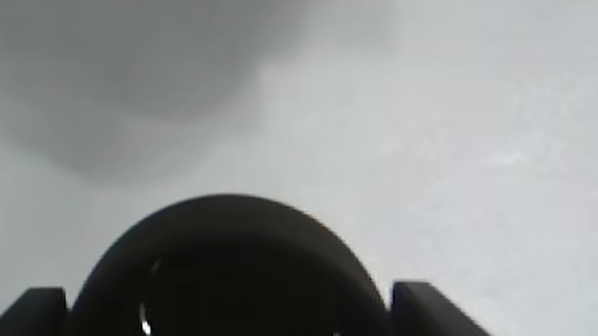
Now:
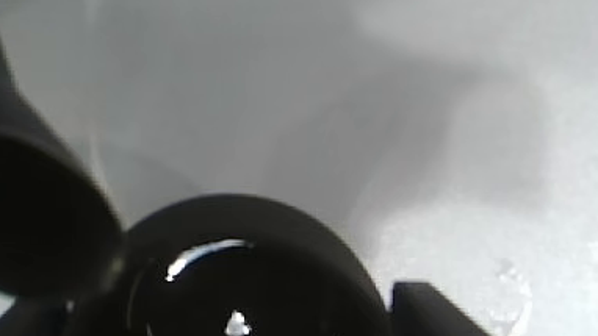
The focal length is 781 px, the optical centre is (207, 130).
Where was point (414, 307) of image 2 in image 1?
on the gripper
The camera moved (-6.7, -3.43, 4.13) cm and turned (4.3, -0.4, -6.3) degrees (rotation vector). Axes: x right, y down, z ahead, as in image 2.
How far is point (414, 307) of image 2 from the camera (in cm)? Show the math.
Match in image 1: it moves with the camera, so can't triangulate
Depth by eye ≈ 10.5 cm
